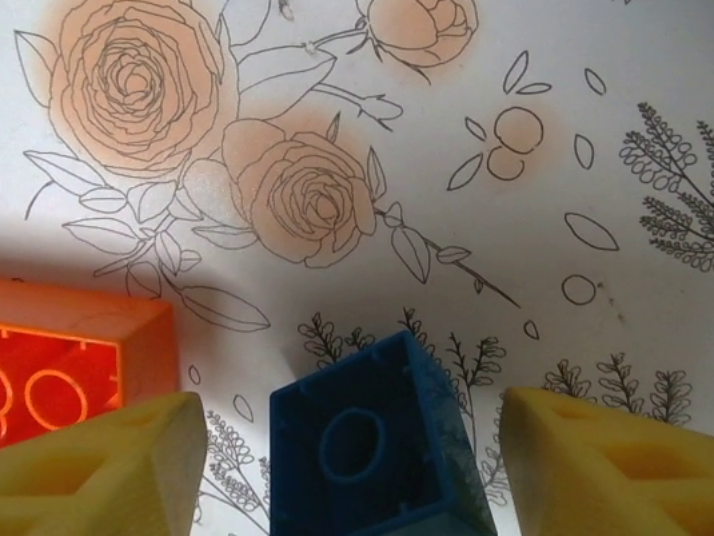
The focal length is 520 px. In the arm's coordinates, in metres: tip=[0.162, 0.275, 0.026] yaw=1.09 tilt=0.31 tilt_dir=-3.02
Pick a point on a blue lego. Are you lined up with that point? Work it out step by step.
Blue lego: at (371, 448)
Spot straight below the gripper: (353, 413)
Offset right in the image ≈ 0.004 m
Offset up in the image ≈ -0.004 m
Image right, in the arm's axes = (cos(yaw), sin(yaw)) = (cos(1.09), sin(1.09)) = (0.462, 0.887)
Image up, in the arm's axes = (-sin(yaw), cos(yaw)) = (-0.887, 0.462)
Move = offset right · image right + offset up · image up = 0.004 · (0.462, 0.887) + (-0.004) · (-0.887, 0.462) = (0.005, 0.002) m
Target = tip + move = (0.162, 0.275) + (0.005, 0.002) = (0.167, 0.277) m
Length of the move = √(0.005² + 0.002²) = 0.005 m
Lined up (within 0.02 m)? 0.005 < 0.02, so yes
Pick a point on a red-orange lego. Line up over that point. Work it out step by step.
Red-orange lego: at (20, 361)
Spot straight below the gripper: (353, 413)
Offset right in the image ≈ -0.065 m
Offset up in the image ≈ 0.007 m
Image right, in the arm's axes = (cos(yaw), sin(yaw)) = (cos(1.09), sin(1.09)) = (0.462, 0.887)
Image up, in the arm's axes = (-sin(yaw), cos(yaw)) = (-0.887, 0.462)
Move = offset right · image right + offset up · image up = -0.065 · (0.462, 0.887) + 0.007 · (-0.887, 0.462) = (-0.036, -0.054) m
Target = tip + move = (0.162, 0.275) + (-0.036, -0.054) = (0.126, 0.221) m
Length of the move = √((-0.036)² + (-0.054)²) = 0.065 m
Already lined up (within 0.02 m)? 0.065 ≥ 0.02, so no
